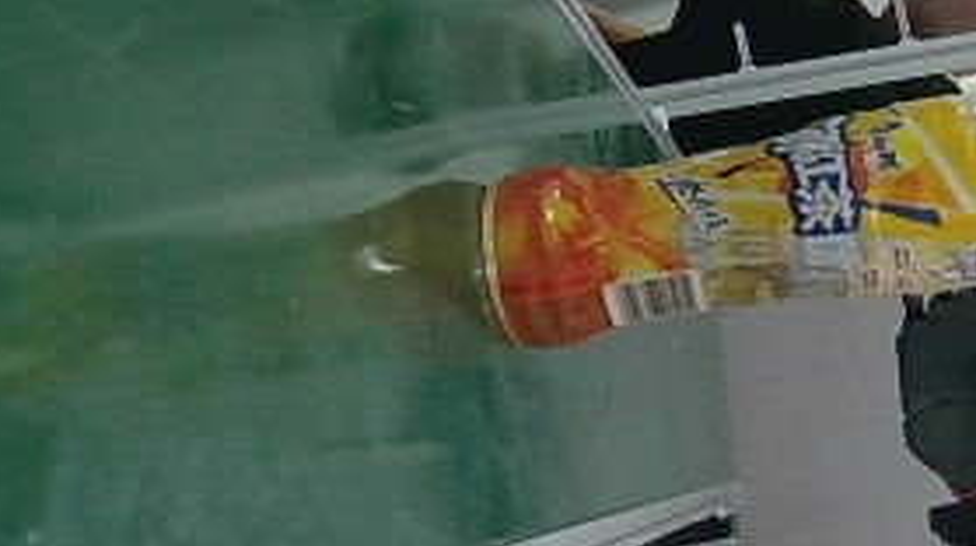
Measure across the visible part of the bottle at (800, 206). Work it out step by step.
Actual size ≈ 5.9 cm
Opposite edges: (789, 136), (815, 294)
Size in the image = √((815 − 789)² + (294 − 136)²) = 160 px
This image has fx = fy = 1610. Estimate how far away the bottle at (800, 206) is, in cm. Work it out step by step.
Distance from the camera = focal length × actual size ÷ size in the image = 1610 × 5.9 ÷ 160 = 59.4 cm
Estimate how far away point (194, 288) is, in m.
0.304
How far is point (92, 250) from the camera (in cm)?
26.5
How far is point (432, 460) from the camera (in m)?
0.458
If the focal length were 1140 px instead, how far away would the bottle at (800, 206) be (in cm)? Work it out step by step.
Distance from the camera = focal length × actual size ÷ size in the image = 1140 × 5.9 ÷ 160 = 42.0 cm
